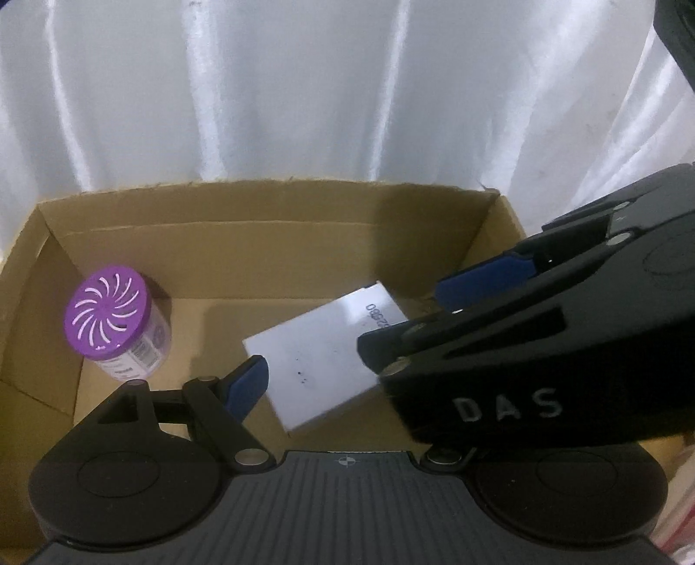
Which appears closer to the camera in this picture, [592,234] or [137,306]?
[592,234]

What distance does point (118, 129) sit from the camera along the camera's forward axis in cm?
20.9

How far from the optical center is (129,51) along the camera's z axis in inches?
5.99

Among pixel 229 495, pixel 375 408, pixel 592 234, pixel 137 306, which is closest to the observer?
pixel 229 495

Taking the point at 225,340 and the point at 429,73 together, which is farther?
the point at 429,73

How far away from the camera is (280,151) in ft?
0.864

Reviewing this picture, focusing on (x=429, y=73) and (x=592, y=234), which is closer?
(x=592, y=234)

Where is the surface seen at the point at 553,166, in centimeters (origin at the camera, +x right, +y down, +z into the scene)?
(21.2, -12.4, 27.3)

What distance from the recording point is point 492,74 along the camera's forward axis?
23.3 centimetres

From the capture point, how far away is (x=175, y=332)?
0.215 metres

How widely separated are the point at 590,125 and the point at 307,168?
295mm

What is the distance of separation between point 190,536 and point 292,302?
0.692 feet

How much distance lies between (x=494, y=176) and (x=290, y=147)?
206 millimetres

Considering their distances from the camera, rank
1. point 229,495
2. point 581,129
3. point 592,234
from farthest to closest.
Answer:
point 581,129 → point 592,234 → point 229,495

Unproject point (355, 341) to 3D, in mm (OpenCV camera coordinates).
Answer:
(4, 32, 190)

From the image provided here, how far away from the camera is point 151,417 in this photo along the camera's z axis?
0.069 meters

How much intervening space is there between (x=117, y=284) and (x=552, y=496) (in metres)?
0.232

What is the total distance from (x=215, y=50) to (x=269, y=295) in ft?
0.619

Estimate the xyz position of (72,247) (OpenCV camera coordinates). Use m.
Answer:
(-0.192, -0.027, 0.164)

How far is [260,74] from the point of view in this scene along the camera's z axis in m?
0.204

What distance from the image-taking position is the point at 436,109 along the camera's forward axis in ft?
0.937

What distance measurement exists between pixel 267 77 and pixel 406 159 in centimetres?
18.2

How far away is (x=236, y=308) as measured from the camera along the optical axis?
23.3cm
